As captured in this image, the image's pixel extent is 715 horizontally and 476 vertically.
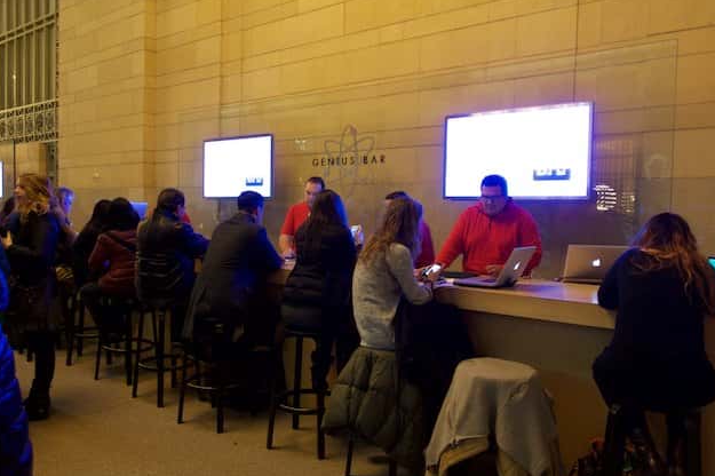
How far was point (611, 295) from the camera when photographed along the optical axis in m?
2.34

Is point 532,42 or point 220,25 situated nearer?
point 532,42

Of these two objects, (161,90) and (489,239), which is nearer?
(489,239)

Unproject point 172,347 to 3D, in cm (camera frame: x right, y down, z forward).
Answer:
(-143, 84, 456)

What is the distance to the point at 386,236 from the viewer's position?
276 cm

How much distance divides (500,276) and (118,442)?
7.70 feet

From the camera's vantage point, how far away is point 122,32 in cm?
793

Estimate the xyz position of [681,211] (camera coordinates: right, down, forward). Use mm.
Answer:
(2131, -177, 3910)

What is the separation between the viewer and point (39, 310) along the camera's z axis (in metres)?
3.61

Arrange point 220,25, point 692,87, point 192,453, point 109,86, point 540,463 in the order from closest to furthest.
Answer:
point 540,463 → point 192,453 → point 692,87 → point 220,25 → point 109,86

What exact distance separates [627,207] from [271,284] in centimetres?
248

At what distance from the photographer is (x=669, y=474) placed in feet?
7.54

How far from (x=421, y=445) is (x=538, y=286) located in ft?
3.25

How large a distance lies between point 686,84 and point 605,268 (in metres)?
1.71

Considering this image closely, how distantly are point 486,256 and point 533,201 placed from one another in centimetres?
82

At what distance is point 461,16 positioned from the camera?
192 inches

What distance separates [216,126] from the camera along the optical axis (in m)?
6.94

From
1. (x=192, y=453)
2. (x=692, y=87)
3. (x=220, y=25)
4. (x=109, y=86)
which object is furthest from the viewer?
(x=109, y=86)

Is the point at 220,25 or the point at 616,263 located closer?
the point at 616,263

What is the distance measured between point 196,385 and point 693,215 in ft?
11.2

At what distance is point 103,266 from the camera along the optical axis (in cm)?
449

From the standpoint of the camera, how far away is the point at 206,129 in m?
7.07

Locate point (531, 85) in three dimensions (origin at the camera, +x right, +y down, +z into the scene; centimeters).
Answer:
(132, -116, 450)
